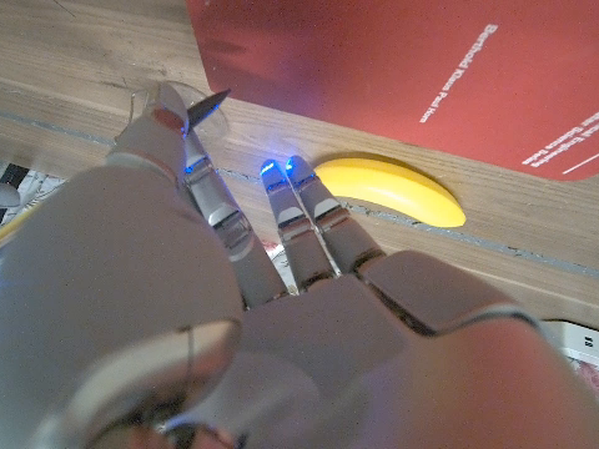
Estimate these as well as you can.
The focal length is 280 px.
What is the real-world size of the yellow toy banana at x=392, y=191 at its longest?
14.0 centimeters
